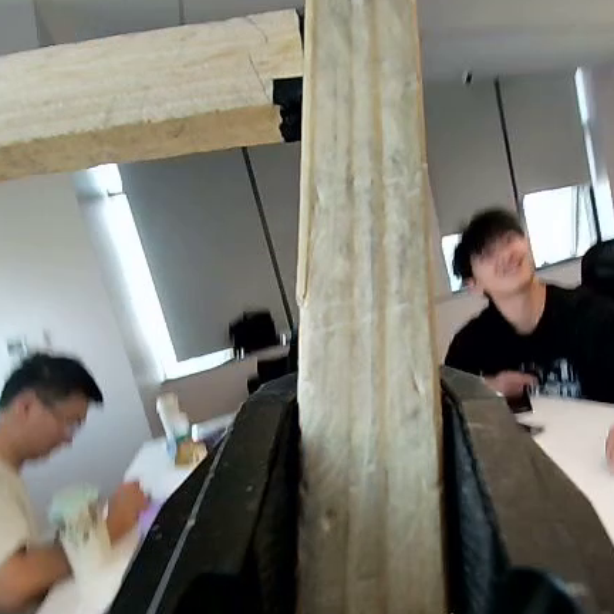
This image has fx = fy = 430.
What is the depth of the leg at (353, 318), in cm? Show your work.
Actual size ≈ 2.4 cm
Edges: (300, 318), (434, 318)
Size in the image = 434 − 300 = 134 px
Distance = focal length × actual size / size in the image = 430 × 2.4 / 134 = 7.7 cm
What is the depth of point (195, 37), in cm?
10.8
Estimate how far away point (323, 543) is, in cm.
6.7
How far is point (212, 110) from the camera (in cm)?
10.3
